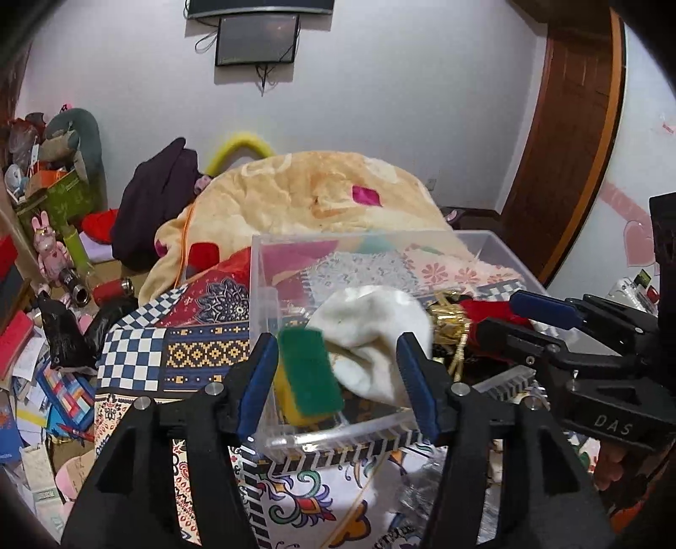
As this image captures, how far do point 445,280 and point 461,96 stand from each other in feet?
5.648

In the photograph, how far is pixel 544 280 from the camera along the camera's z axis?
3.596 ft

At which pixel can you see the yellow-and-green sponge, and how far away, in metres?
(311, 374), 0.144 metres

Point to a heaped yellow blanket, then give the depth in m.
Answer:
(321,199), 0.649 m

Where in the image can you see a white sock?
(372, 330)

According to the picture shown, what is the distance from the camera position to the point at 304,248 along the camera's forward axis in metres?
0.221

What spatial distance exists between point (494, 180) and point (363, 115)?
1.340 meters

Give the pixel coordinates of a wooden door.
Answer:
(566,139)

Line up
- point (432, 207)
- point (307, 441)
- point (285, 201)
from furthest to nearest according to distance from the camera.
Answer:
point (432, 207), point (285, 201), point (307, 441)

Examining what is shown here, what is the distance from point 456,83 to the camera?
1242mm

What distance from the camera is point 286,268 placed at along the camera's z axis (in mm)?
229

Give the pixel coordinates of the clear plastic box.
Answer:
(262, 292)

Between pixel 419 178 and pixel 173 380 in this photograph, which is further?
pixel 419 178

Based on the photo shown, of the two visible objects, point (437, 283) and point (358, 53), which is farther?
point (358, 53)

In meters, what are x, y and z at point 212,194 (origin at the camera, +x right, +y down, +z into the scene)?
(-0.345, -0.215, 0.630)

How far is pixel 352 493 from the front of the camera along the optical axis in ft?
0.423

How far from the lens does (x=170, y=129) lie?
1.032 metres

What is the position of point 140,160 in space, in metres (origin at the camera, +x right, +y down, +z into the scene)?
(-1.134, -0.642, 1.064)

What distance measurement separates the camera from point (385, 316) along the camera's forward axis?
141 mm

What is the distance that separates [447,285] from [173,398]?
311mm

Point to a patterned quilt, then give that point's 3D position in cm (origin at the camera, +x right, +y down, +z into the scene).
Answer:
[203,342], at (-12.4, 6.4, 20.9)

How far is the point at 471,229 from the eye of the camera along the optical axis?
1855mm

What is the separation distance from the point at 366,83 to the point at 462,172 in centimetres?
102.5
